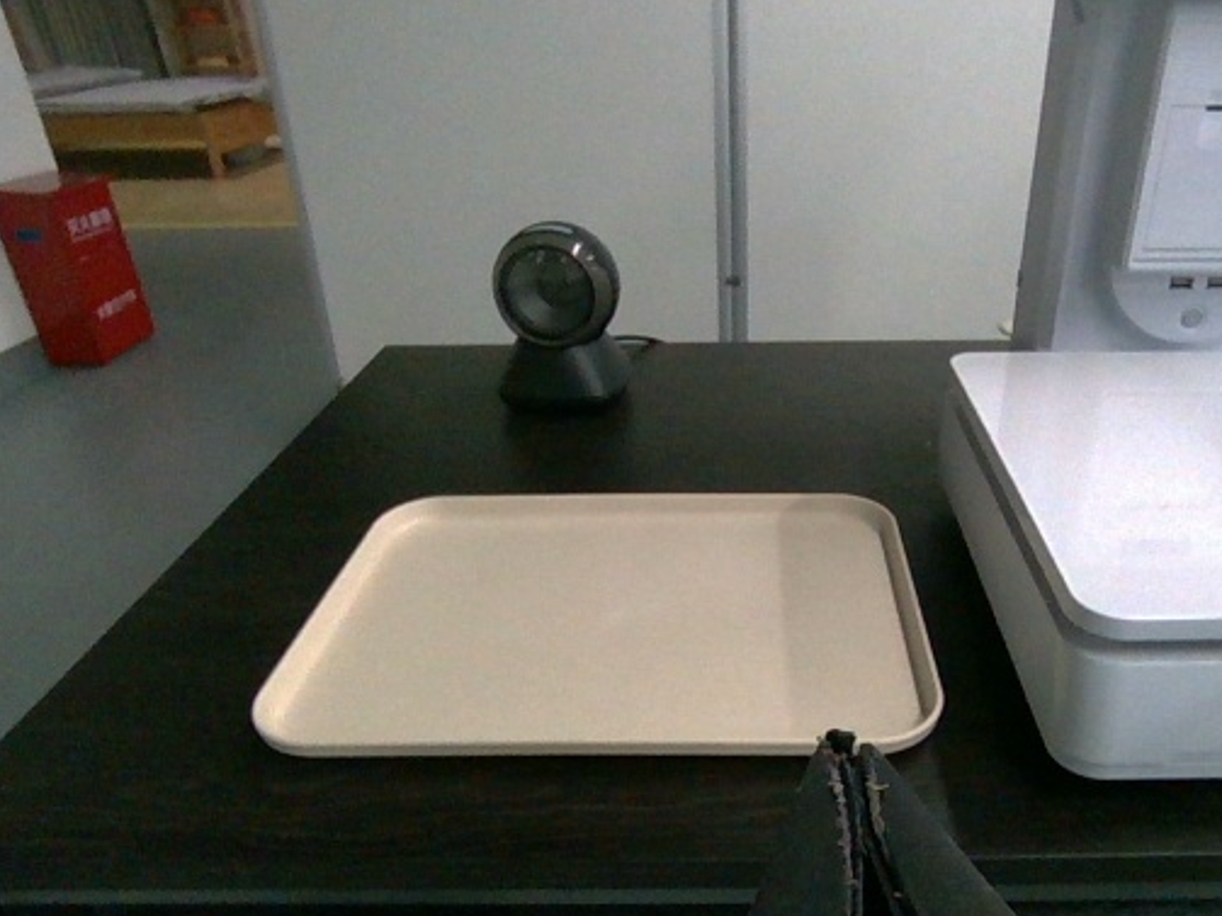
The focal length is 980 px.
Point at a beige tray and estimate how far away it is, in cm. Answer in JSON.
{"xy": [574, 620], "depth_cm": 50.4}
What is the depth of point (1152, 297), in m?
0.63
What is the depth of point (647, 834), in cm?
38.1
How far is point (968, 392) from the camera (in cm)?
53.4
